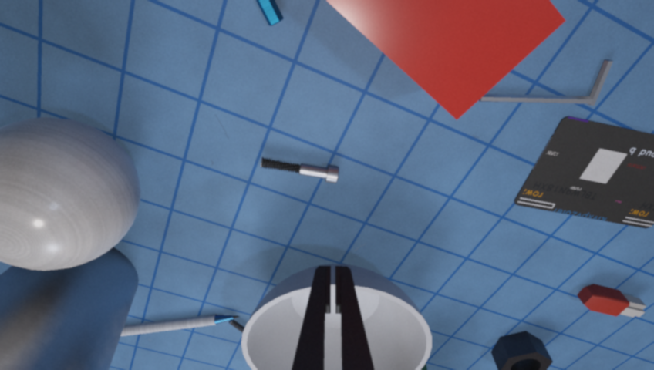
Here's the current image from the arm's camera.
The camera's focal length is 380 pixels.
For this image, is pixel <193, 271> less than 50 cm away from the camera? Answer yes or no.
Yes

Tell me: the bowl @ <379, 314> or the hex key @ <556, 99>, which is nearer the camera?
The hex key

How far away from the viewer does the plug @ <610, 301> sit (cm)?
About 23.7 cm

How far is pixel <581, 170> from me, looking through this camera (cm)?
About 19.9 cm

